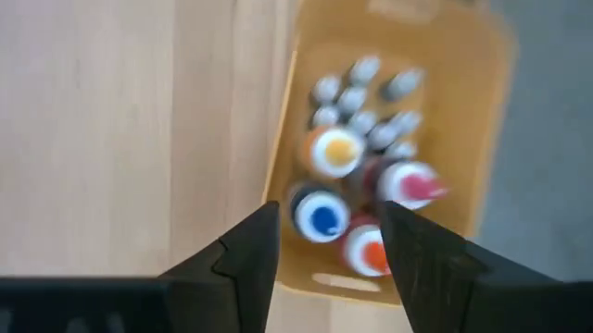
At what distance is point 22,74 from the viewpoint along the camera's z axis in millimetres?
232

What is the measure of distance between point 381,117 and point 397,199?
97mm

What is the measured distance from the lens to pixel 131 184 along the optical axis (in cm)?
24.3

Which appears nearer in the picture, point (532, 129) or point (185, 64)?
point (185, 64)

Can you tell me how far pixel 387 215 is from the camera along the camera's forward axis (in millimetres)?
96

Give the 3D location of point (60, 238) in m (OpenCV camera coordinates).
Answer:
(-0.188, 0.059, 0.240)

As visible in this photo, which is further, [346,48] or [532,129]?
[532,129]

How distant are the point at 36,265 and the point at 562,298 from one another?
1.047ft

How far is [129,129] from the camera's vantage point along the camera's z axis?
24.2cm

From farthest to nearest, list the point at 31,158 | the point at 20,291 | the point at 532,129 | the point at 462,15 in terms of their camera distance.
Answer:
1. the point at 532,129
2. the point at 31,158
3. the point at 462,15
4. the point at 20,291

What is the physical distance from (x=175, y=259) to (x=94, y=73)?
164 mm

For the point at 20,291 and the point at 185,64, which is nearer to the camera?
the point at 20,291

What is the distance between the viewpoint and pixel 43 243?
23.8 cm

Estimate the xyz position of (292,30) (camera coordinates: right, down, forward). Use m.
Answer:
(-0.002, -0.113, 0.251)

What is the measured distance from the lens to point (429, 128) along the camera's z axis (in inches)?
10.25

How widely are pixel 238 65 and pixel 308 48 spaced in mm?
59

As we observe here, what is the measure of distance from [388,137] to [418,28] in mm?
91

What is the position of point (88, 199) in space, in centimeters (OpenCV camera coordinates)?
(-16.6, 2.7, 24.1)

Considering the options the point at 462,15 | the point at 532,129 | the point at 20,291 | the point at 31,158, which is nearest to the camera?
the point at 20,291

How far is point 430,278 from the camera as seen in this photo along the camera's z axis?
7.2 cm

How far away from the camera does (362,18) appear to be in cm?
23.0

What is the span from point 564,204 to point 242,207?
0.999 ft

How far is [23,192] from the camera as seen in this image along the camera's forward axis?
235 mm
